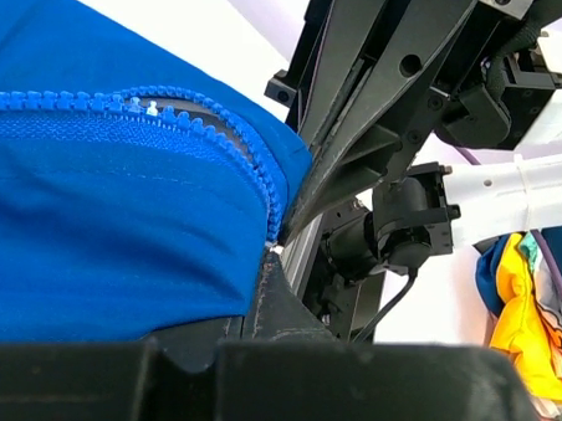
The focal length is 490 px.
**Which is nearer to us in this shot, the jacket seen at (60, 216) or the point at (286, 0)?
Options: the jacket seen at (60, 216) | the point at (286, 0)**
the jacket seen at (60, 216)

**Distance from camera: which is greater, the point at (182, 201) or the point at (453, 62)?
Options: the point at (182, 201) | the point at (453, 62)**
the point at (453, 62)

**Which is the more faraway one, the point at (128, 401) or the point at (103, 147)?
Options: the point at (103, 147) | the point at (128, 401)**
the point at (103, 147)

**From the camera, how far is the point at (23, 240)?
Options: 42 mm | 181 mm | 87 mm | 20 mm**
87 mm

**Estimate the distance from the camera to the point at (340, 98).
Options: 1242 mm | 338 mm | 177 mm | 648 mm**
177 mm

